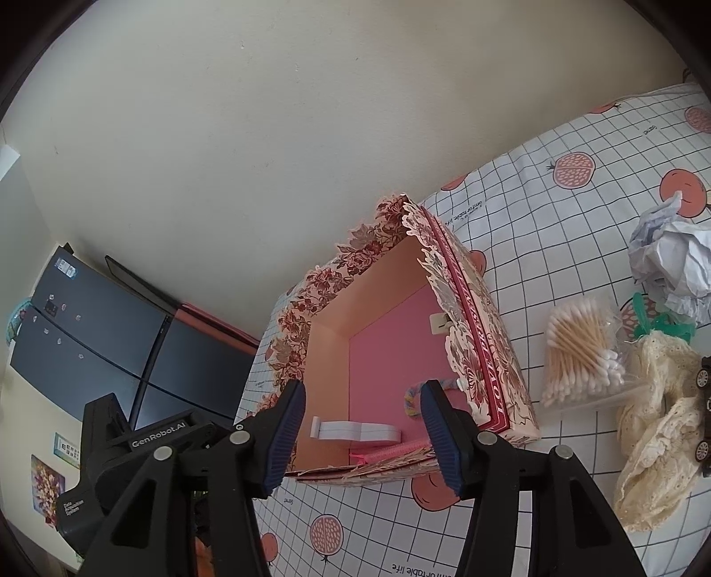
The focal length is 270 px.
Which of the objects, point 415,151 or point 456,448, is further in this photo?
point 415,151

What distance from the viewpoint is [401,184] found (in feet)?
1.639

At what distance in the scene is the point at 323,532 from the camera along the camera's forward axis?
0.265 m

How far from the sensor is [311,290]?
1.160 feet

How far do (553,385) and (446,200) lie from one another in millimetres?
333

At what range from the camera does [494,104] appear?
0.986 ft

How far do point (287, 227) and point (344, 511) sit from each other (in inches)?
25.85

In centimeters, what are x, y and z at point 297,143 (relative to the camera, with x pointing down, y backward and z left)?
(-33.8, -45.8, 12.5)

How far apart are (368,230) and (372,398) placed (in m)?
0.199

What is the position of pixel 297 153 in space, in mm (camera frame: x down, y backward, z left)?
(-327, -481, 129)

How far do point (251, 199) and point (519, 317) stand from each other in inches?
25.73

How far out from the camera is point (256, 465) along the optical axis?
0.222 feet

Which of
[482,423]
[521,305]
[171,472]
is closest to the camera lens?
[171,472]

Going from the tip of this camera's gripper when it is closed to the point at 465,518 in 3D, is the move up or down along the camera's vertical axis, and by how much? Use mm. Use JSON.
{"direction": "down", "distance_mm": 132}

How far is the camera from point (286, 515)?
1.100 ft

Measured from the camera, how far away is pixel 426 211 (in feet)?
0.854

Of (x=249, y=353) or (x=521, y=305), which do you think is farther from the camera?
(x=249, y=353)

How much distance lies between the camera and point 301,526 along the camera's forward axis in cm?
29.9

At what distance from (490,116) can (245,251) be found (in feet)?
2.589

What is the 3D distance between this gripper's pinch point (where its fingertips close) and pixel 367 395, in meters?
0.216

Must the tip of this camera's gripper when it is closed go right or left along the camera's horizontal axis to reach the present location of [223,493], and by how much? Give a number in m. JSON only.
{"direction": "left", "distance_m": 0.036}

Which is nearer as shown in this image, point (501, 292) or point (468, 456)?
point (468, 456)

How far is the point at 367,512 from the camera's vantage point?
24.0 centimetres

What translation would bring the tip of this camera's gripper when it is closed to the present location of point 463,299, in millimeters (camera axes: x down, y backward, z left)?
(-45, -42, -67)

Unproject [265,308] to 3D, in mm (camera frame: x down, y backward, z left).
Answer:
(-20, -1188, 427)

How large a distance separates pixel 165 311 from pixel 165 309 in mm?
41

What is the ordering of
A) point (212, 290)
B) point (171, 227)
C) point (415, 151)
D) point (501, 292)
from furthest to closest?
1. point (212, 290)
2. point (171, 227)
3. point (415, 151)
4. point (501, 292)
